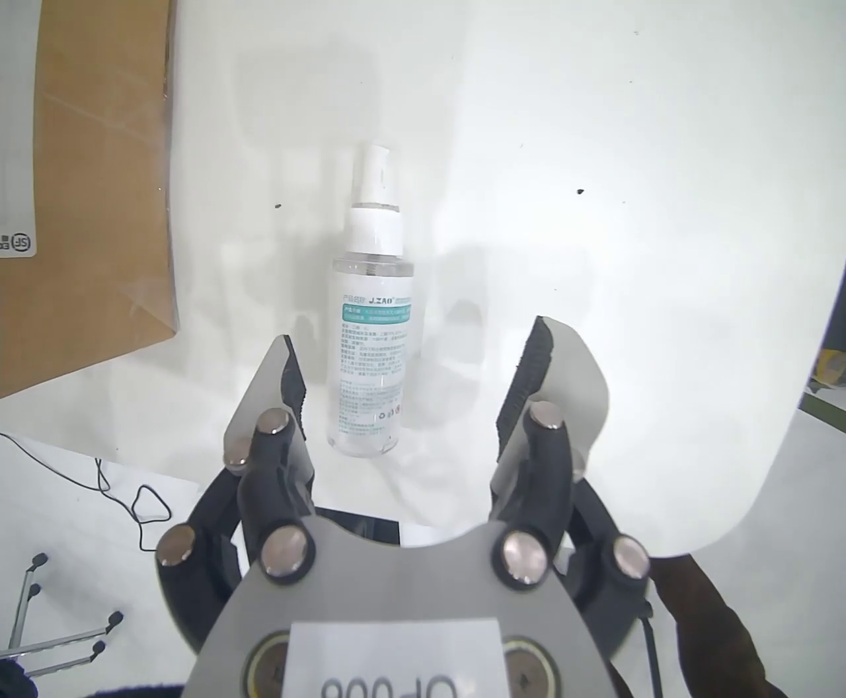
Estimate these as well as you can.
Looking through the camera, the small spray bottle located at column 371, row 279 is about 14.5 cm away.
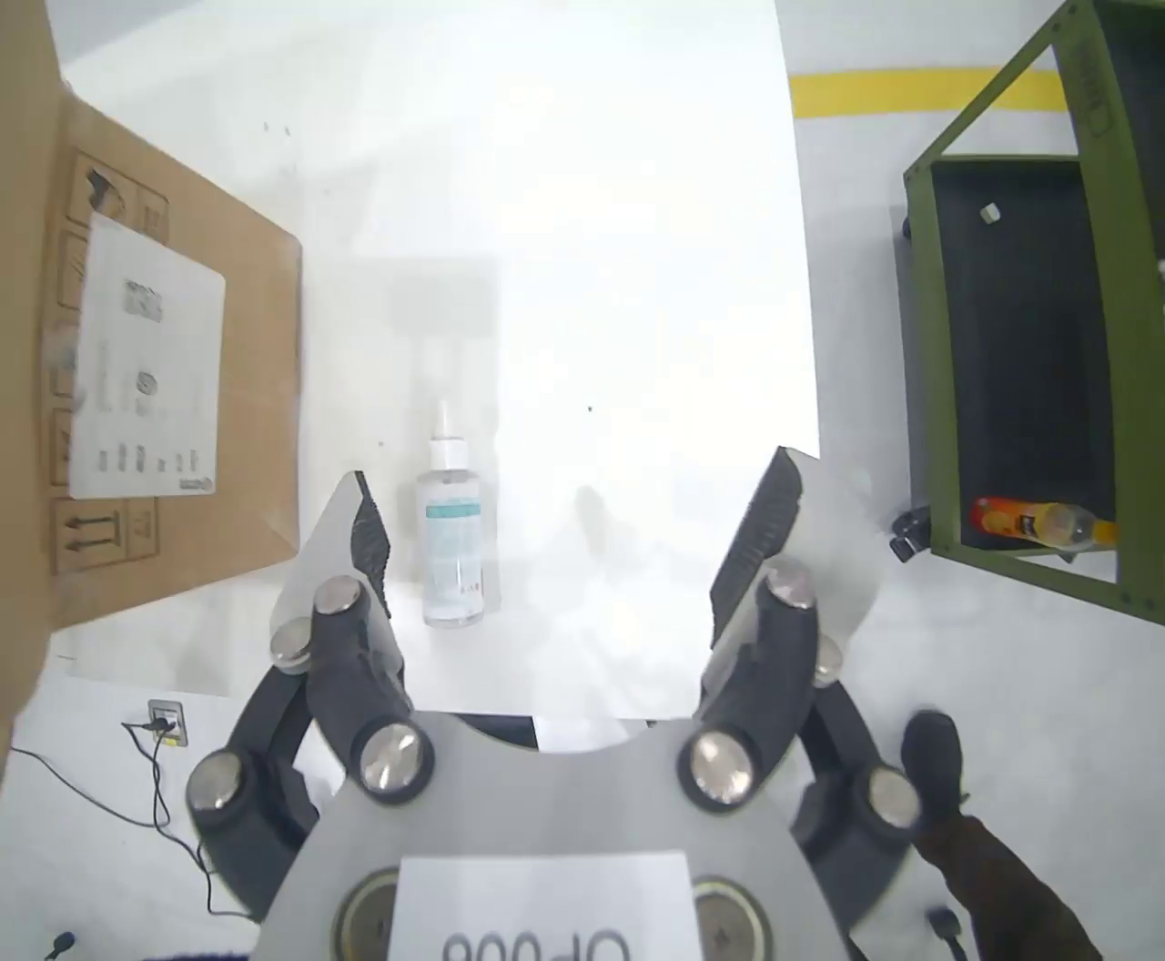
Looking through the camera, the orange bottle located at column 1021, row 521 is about 62.0 cm away.
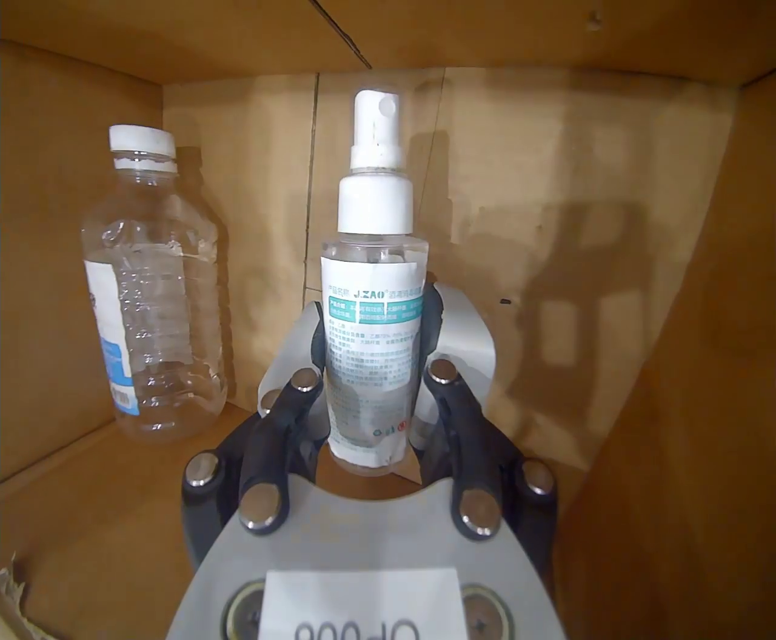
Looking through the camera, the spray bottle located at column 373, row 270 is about 8.7 cm away.
